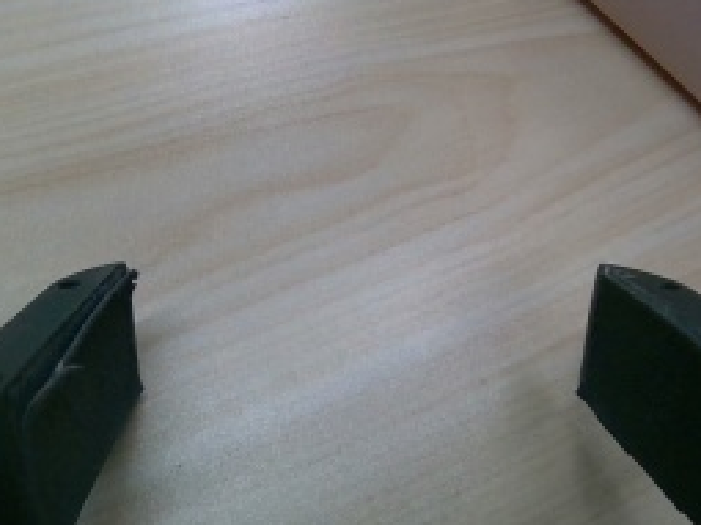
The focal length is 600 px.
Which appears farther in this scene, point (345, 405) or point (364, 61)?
point (364, 61)

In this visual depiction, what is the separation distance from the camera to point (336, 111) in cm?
13.7

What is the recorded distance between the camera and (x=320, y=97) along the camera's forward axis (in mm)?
139

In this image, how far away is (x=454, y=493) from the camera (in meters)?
0.100

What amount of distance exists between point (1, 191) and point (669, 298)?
0.386 feet

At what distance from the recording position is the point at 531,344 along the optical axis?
0.116m

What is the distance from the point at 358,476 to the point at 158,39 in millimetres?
109

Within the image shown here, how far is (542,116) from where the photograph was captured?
14.6 cm

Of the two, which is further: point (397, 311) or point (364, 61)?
point (364, 61)

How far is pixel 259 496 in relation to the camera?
9.5 cm

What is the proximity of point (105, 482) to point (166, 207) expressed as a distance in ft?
0.174

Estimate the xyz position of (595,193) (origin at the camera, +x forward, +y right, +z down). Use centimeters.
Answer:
(13.7, 5.4, -1.5)

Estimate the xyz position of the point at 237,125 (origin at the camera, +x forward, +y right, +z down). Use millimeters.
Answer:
(131, -25, -31)

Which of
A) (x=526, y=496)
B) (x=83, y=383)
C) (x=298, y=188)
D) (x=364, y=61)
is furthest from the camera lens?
(x=364, y=61)

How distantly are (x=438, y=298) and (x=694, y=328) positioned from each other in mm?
49

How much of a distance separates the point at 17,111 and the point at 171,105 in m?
0.033

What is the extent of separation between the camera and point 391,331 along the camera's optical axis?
0.113 meters

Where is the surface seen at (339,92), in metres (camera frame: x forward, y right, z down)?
(0.141, -0.003, -0.040)

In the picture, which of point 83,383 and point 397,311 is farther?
point 397,311

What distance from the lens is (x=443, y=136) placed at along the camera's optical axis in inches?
5.46

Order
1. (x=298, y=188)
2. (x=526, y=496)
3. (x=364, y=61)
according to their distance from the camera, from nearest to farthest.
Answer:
(x=526, y=496) → (x=298, y=188) → (x=364, y=61)

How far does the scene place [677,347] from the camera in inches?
2.99

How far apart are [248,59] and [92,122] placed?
0.040 m
